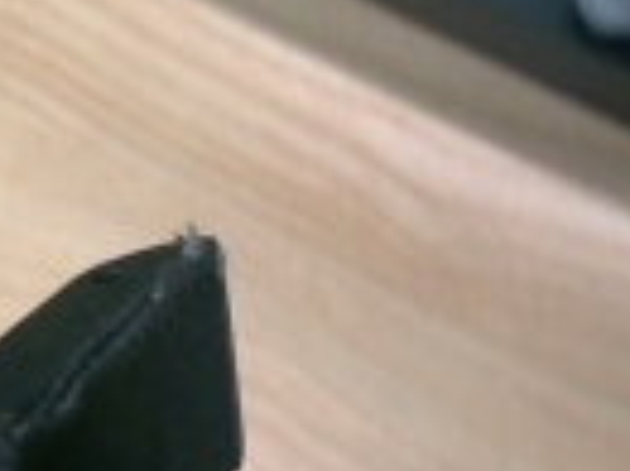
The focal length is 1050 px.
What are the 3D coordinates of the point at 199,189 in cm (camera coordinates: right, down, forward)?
(-2.0, -0.8, 20.7)

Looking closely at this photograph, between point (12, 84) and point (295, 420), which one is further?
point (12, 84)

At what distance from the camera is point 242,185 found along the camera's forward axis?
0.673 ft

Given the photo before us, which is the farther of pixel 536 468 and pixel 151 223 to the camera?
pixel 151 223

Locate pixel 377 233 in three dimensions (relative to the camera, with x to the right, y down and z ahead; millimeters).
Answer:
(12, 0, 197)

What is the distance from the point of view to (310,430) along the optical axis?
0.191 m

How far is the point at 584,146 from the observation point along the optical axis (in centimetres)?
19.1

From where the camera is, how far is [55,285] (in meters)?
0.208

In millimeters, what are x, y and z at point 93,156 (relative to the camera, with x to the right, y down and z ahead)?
(-39, -15, 213)

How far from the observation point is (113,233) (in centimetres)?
20.9

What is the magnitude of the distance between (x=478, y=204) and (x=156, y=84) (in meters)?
0.066

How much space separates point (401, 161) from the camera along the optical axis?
19.9 cm

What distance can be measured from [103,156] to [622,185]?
0.098 meters

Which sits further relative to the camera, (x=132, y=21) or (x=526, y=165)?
(x=132, y=21)

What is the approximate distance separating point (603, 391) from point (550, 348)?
0.040 feet

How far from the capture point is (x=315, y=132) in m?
0.204

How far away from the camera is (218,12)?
0.703 feet

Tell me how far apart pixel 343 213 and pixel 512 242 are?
32 millimetres

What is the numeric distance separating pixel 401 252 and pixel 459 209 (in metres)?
0.013

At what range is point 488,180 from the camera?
0.194 meters
